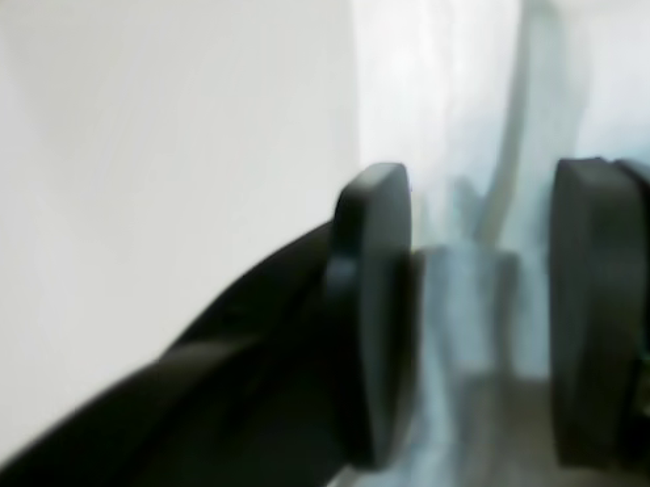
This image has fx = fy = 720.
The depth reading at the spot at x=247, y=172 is 15.1 centimetres.
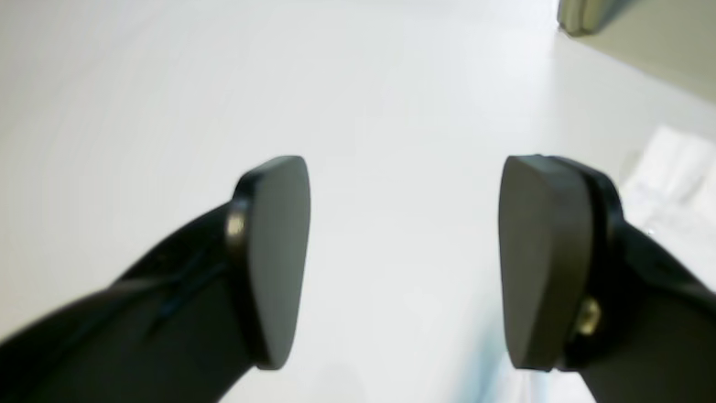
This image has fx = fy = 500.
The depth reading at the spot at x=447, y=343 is 22.6 centimetres.
